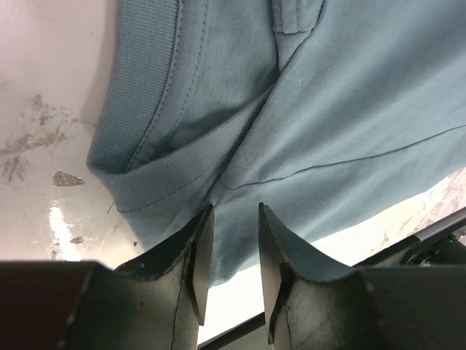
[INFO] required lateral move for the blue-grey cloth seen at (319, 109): Right.
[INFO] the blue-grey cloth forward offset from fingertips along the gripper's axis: 3.4 centimetres.
